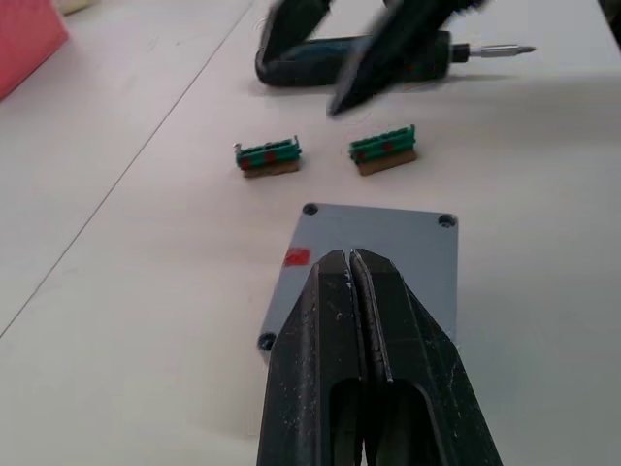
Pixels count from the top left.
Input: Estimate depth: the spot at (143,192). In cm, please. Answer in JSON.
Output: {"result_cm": 29.4}
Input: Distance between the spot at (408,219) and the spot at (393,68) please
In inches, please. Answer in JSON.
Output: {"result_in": 2.6}
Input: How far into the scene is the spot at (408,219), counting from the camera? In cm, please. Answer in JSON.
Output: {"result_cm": 16.7}
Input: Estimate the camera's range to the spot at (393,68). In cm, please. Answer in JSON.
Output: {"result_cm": 16.9}
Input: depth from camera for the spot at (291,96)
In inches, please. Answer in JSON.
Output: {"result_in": 13.6}
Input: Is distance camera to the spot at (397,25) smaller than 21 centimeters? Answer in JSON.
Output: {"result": true}
